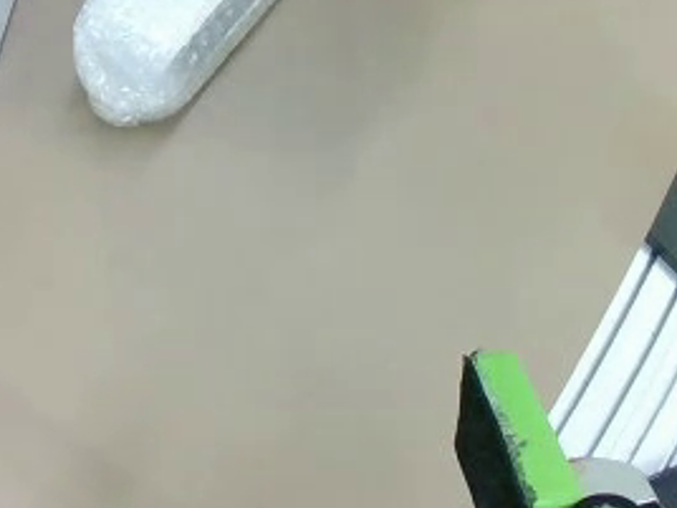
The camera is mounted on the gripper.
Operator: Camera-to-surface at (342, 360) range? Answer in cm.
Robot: Roughly 45.3 centimetres from the viewpoint.
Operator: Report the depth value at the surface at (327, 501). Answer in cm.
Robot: 44.5 centimetres from the camera.
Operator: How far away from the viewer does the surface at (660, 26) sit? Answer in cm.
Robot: About 49.9 centimetres from the camera.
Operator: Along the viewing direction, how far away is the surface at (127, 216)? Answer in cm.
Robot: Estimated at 44.6 centimetres.
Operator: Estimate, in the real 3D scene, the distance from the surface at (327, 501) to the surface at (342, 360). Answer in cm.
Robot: The distance is about 7.1 centimetres.
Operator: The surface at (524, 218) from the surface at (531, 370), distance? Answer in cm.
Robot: That's roughly 7.8 centimetres.
